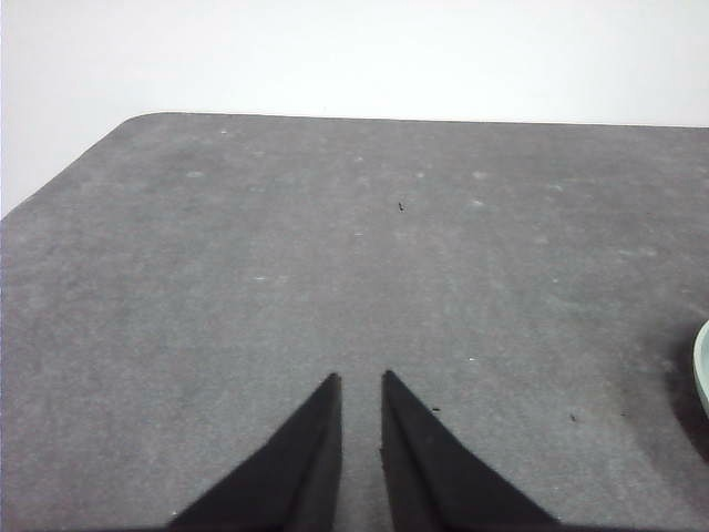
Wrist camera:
- Along the viewing direction, how far away is pixel x=69, y=411?
- Roughly 261 mm
- I'm wondering how far pixel x=659, y=274 is from pixel x=515, y=265.
- Roughly 111 mm
- depth from camera for pixel x=515, y=265
- Roughly 397 mm
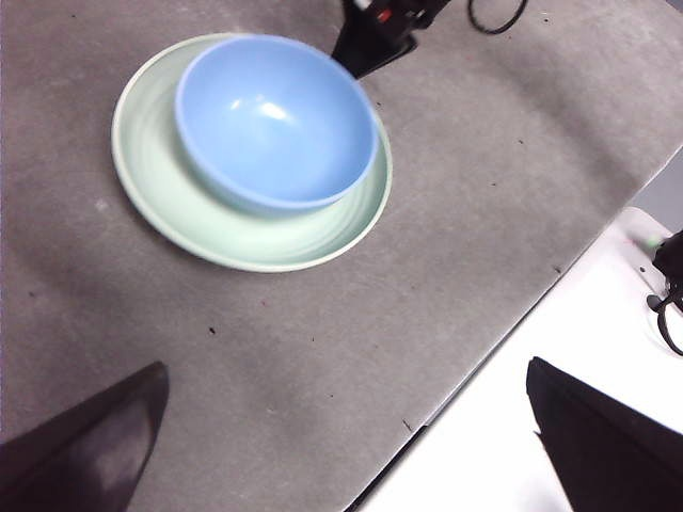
- Along the viewing direction, how far away is pixel x=72, y=451?
- Roughly 85 mm
- I'm wondering how far pixel x=469, y=172 is from pixel x=540, y=92.
- Roughly 188 mm
- depth from camera for pixel x=283, y=94
- Roughly 414 mm
